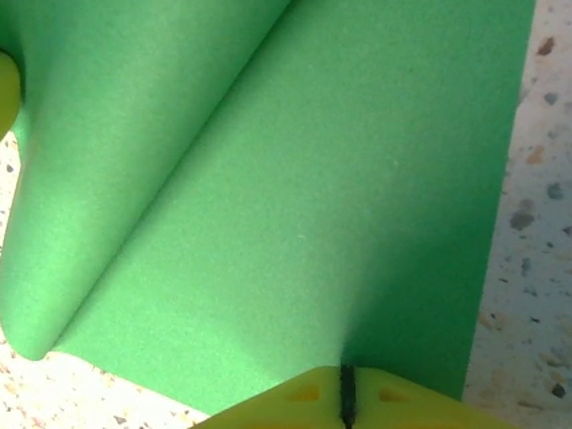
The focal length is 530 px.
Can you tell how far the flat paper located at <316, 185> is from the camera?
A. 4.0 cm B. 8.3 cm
B. 8.3 cm
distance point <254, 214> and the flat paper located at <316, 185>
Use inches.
0.5 in.
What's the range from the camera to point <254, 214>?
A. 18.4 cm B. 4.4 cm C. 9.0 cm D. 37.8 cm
C. 9.0 cm
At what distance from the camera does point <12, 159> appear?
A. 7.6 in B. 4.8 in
B. 4.8 in
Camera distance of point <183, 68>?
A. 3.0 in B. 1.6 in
A. 3.0 in
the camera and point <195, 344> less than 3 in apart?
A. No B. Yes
A. No
